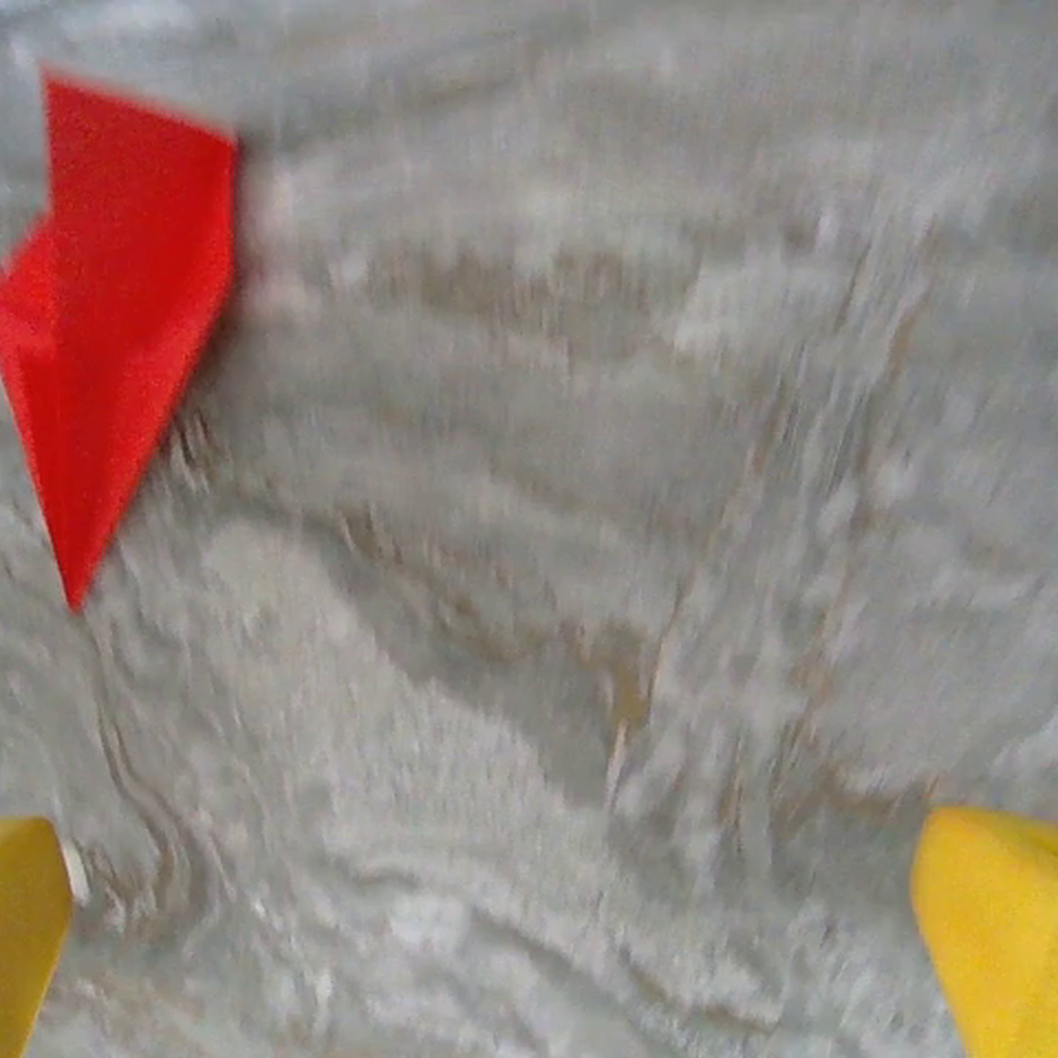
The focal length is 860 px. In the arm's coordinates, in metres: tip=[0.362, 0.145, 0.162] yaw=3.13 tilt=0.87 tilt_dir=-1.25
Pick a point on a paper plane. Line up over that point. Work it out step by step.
Paper plane: pixel (100, 314)
Going straight down, the gripper lands at: (698, 853)
Gap right in the picture ≈ -0.196 m
Gap up in the picture ≈ 0.193 m
Picture right, in the arm's axes = (cos(yaw), sin(yaw)) = (cos(3.13), sin(3.13)) = (-1.000, 0.012)
Picture up, in the arm's axes = (-sin(yaw), cos(yaw)) = (-0.012, -1.000)
Move = gap right * picture right + gap up * picture up = -0.196 * (-1.000, 0.012) + 0.193 * (-0.012, -1.000) = (0.194, -0.195) m
New position = tip + move = (0.362, 0.145) + (0.194, -0.195) = (0.556, -0.050) m
Distance to move = sqrt(0.194^2 + (-0.195)^2) = 0.275 m
Lined up before the move (within 0.02 m)? 0.275 >= 0.02, so no
